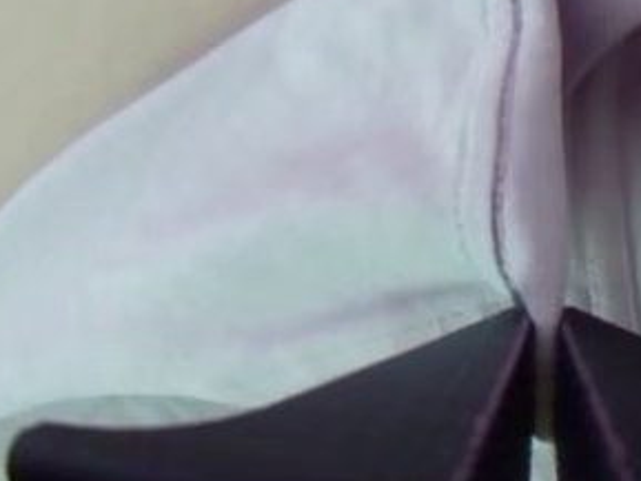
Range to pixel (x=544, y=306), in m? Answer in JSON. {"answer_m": 0.104}
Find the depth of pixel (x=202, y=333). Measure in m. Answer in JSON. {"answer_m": 0.208}
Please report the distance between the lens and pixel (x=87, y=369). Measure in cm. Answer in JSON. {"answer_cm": 24.7}
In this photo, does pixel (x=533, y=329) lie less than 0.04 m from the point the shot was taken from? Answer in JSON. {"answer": false}
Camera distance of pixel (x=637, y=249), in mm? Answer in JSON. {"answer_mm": 139}
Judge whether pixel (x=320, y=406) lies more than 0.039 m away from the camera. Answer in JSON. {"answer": true}
